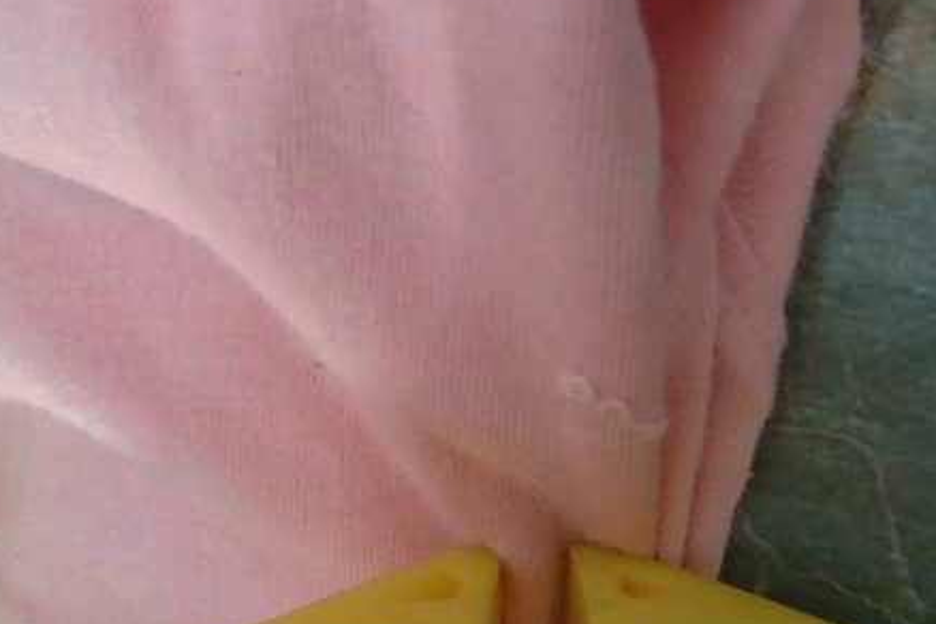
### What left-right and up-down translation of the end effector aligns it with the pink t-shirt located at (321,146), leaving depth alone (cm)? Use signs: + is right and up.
[-2.3, +4.6]

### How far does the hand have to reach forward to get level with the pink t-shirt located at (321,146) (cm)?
1.3

